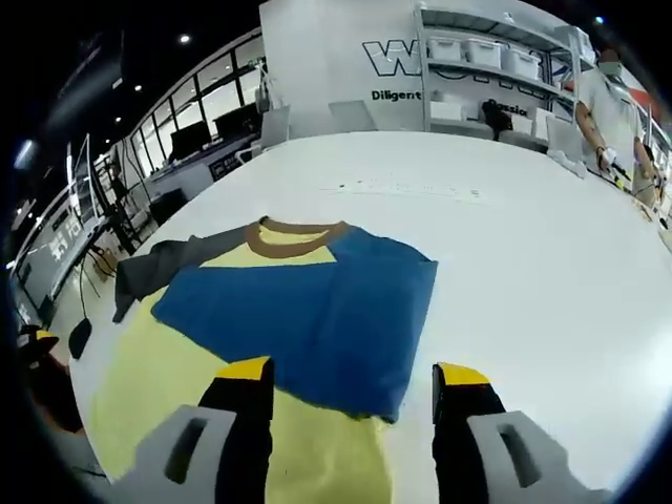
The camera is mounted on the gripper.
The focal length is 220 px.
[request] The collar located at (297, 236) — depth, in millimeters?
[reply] 266 mm
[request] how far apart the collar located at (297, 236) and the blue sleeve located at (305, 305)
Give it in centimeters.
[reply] 10.8 cm
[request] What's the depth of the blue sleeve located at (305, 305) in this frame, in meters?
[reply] 0.186 m
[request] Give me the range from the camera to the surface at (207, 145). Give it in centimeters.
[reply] 216.1 cm
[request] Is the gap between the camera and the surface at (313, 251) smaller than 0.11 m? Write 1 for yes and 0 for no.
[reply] 0
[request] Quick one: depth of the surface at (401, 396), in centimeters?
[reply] 12.1 cm
